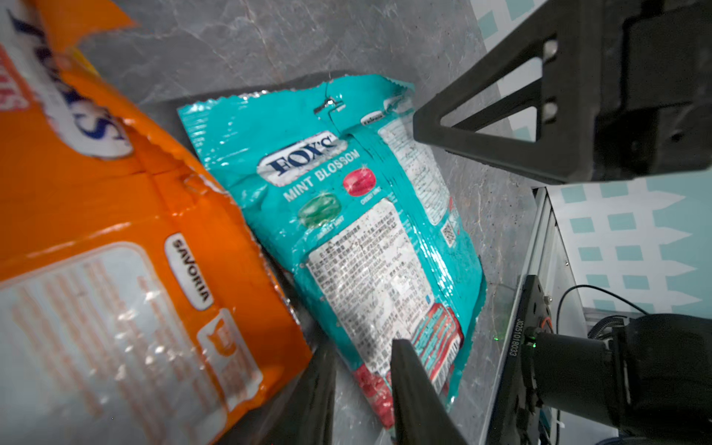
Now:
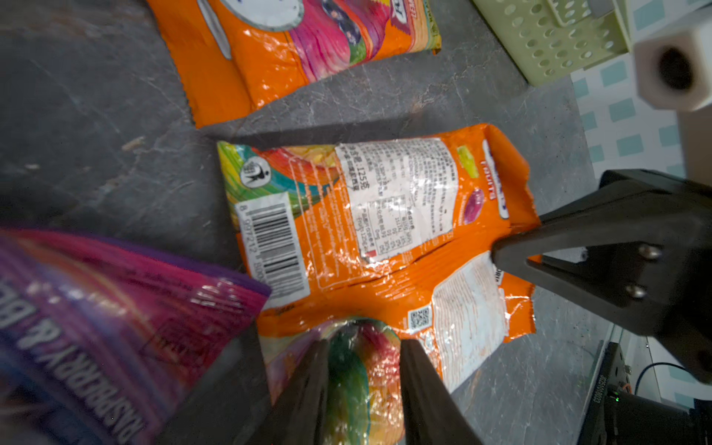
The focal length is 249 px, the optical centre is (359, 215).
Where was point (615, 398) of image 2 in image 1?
[532, 344]
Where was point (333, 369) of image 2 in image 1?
moved
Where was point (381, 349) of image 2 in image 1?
moved
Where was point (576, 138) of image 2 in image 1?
[470, 41]
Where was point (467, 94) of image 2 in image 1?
out of view
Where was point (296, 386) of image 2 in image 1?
on the gripper
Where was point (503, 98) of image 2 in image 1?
out of view
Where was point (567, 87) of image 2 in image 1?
out of view
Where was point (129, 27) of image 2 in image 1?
out of view
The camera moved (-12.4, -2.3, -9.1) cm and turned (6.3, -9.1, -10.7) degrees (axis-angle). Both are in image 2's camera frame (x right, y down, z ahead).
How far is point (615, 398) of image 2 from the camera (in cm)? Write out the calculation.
In image 1: (532, 344)
Lens distortion: small, but non-square pixels can throw off triangulation
Estimated depth ≈ 29.1 cm
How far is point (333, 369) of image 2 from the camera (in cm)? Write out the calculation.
In image 1: it moved, so can't triangulate
Estimated depth ≈ 8.5 cm
